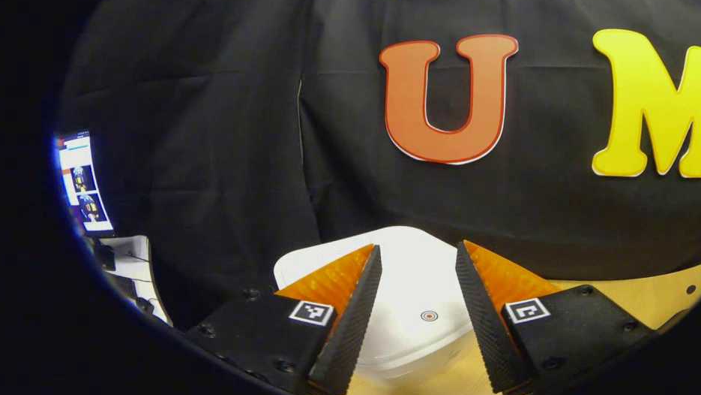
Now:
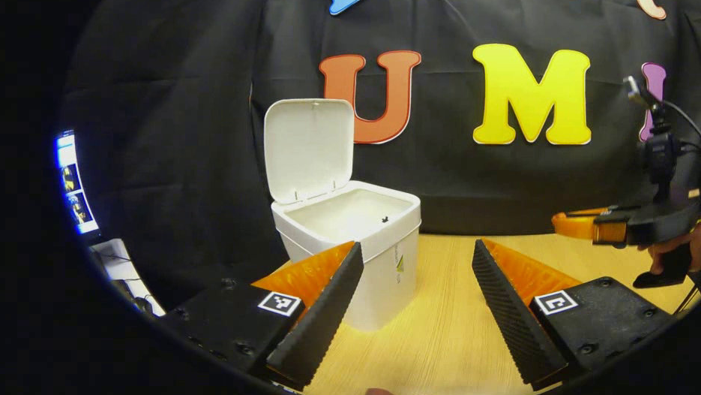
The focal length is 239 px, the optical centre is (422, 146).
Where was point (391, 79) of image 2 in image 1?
[477, 75]
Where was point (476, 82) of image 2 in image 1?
[599, 82]
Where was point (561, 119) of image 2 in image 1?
[697, 143]
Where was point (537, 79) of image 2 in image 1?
[675, 84]
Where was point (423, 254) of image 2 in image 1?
hidden
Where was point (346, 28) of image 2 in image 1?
[411, 9]
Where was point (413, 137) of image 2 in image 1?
[506, 160]
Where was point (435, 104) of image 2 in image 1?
[543, 113]
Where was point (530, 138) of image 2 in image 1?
[662, 169]
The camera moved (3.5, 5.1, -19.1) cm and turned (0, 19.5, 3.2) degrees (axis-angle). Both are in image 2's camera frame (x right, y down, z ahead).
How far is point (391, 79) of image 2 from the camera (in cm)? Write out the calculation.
Same point in image 1: (477, 75)
Lens distortion: too large to triangulate
Depth: about 63.8 cm
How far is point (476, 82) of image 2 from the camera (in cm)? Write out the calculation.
Same point in image 1: (599, 82)
Lens distortion: too large to triangulate
Depth: about 59.0 cm
